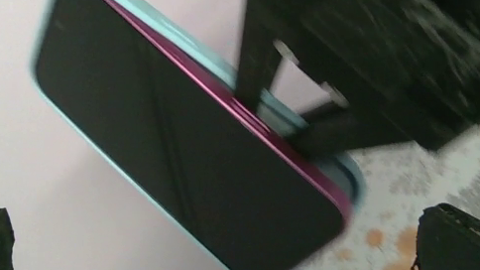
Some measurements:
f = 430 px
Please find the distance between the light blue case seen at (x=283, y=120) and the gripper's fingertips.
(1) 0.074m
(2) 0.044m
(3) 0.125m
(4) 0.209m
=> (1)
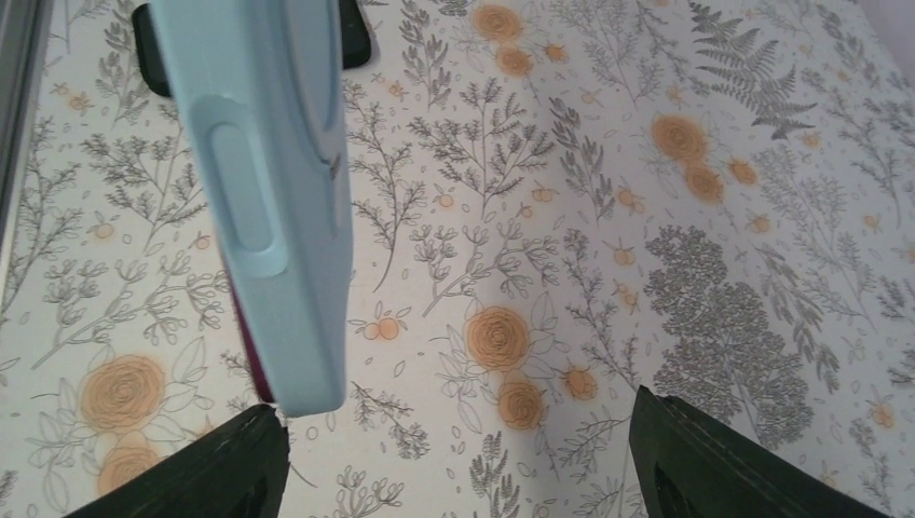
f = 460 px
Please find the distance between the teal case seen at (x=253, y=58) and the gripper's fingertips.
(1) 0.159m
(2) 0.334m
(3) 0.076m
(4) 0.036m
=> (3)
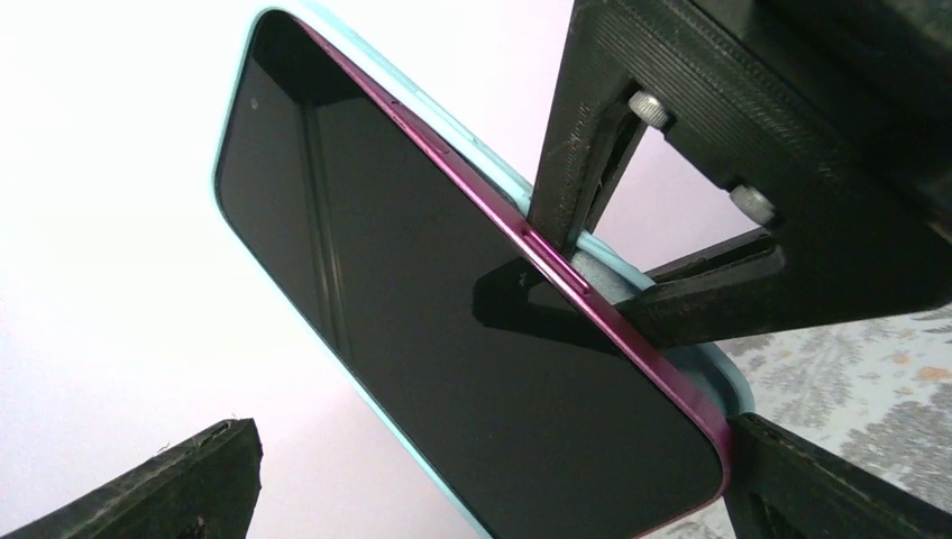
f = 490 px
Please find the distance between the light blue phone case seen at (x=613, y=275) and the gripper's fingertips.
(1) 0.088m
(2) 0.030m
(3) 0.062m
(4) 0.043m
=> (4)
